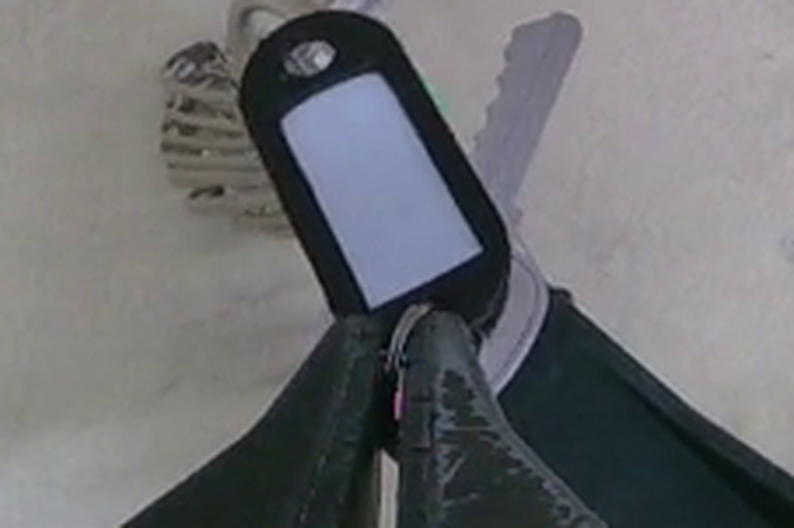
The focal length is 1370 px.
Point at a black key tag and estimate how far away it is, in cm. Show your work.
Position in the image: (390, 208)
Endpoints: (293, 220), (457, 141)
Span in pixels = sqrt((457 - 293)^2 + (220 - 141)^2) = 182 px
True span ≈ 2.2 cm
Distance = focal length * true span / span in pixels = 1370 * 2.2 / 182 = 16.6 cm
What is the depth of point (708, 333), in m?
0.346
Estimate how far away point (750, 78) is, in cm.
33.9
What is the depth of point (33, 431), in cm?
26.5
